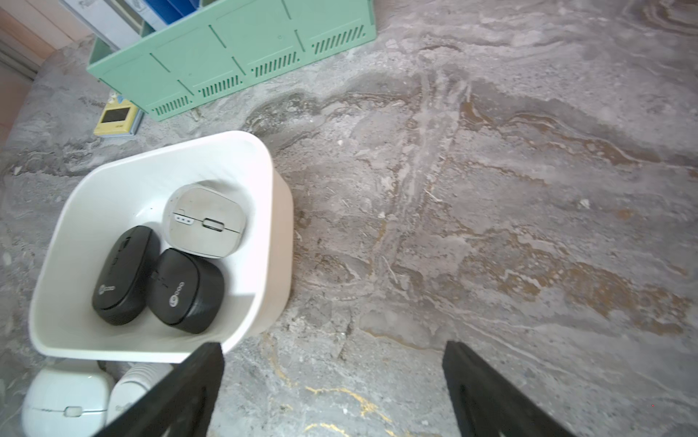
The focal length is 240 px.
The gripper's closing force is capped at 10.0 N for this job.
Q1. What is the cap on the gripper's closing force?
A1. The closing force is capped at 10.0 N.

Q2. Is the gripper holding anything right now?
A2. No, the gripper's jaws are open and empty.

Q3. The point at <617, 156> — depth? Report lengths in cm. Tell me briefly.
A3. Looks like 17.8 cm.

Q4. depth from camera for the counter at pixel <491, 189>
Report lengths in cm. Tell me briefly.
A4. 19.7 cm.

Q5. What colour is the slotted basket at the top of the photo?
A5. The slotted basket is light green.

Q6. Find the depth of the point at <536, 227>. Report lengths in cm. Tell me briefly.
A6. 18.0 cm from the camera.

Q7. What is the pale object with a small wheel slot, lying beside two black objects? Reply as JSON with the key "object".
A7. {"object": "computer mouse"}

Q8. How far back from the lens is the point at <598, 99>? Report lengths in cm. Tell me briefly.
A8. Roughly 19.2 cm.

